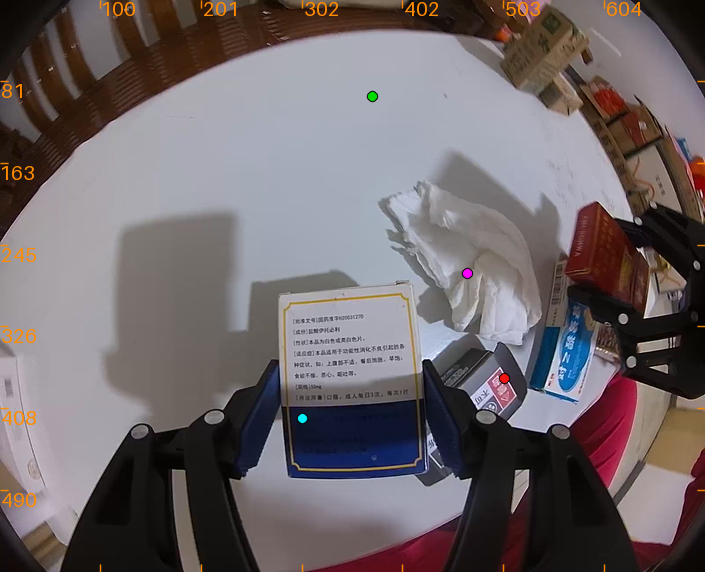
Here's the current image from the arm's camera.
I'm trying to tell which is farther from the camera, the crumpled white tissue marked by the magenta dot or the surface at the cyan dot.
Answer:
The crumpled white tissue marked by the magenta dot
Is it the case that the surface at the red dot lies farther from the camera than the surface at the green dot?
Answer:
No
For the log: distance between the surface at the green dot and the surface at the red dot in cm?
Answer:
Approx. 23.9 cm
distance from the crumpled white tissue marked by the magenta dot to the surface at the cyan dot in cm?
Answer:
Approx. 13.1 cm
